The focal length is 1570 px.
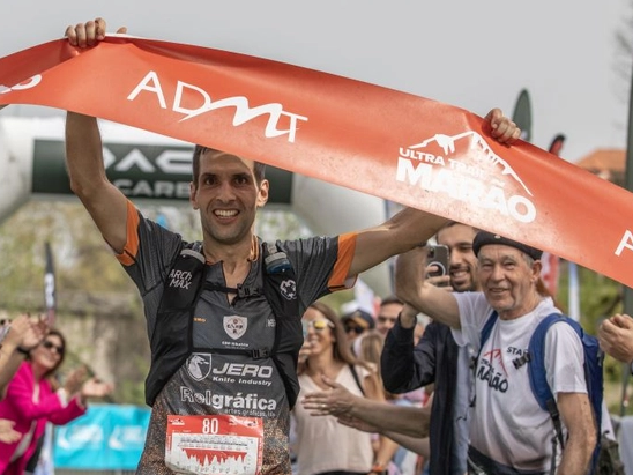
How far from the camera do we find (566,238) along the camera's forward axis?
16.0ft

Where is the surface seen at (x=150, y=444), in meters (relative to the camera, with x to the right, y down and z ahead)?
(-0.55, 0.69, 5.25)

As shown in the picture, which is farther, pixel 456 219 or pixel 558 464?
pixel 558 464

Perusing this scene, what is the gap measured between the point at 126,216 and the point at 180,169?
33.7 ft

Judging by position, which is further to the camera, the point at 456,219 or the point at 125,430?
the point at 125,430

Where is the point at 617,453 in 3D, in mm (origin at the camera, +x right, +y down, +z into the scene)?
(1435, 1033, 7720)

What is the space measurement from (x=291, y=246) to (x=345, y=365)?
5.03 meters

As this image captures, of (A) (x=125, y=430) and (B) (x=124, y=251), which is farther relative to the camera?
(A) (x=125, y=430)

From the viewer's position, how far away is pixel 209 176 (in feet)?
17.8

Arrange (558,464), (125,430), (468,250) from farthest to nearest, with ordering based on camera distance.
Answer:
(125,430)
(468,250)
(558,464)

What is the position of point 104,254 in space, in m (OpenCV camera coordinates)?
(-8.81, 0.73, 65.03)

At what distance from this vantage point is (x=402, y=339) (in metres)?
8.25

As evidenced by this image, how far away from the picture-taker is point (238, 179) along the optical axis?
17.8 ft

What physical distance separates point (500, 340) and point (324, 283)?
1.93m

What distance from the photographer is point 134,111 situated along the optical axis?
4990 mm

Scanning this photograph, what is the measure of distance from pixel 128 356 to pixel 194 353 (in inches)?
1936

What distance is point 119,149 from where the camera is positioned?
51.2 ft

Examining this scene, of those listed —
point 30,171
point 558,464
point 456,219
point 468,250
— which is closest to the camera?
point 456,219

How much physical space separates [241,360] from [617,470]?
2.90 meters

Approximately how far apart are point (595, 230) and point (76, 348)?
4832 centimetres

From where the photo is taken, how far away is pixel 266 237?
5348 centimetres

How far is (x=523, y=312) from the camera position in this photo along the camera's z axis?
7.25 metres

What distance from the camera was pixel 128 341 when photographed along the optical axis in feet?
178
